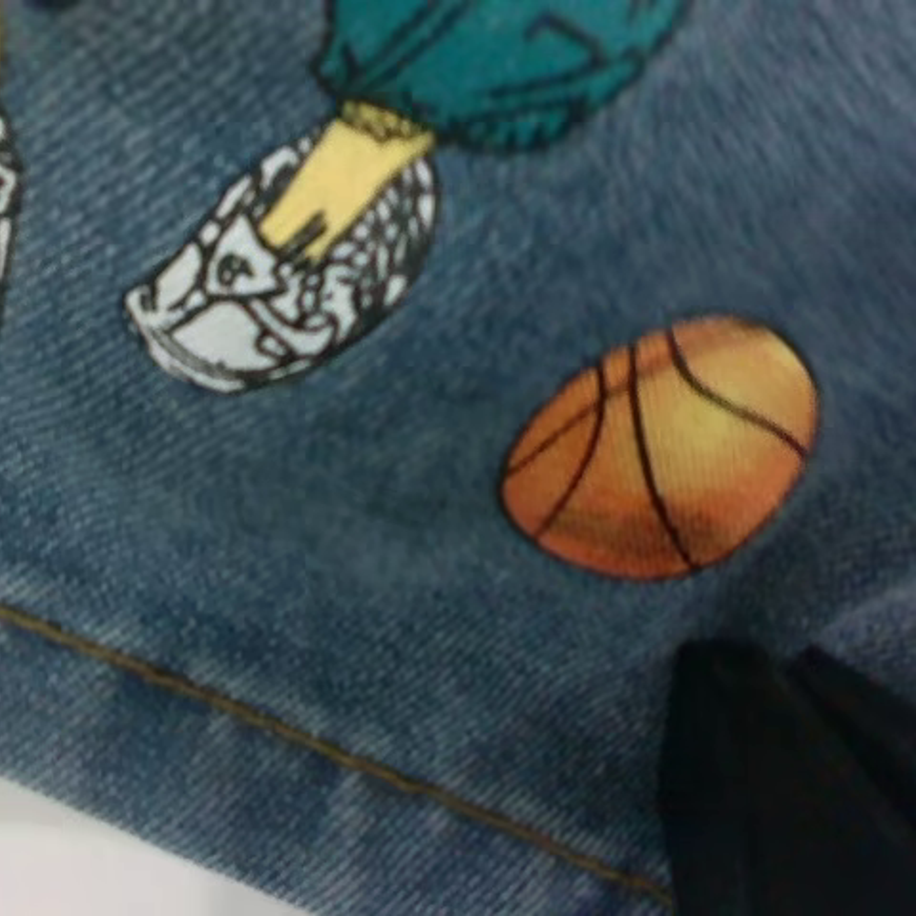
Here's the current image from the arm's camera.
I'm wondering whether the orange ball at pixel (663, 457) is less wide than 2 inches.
Yes.

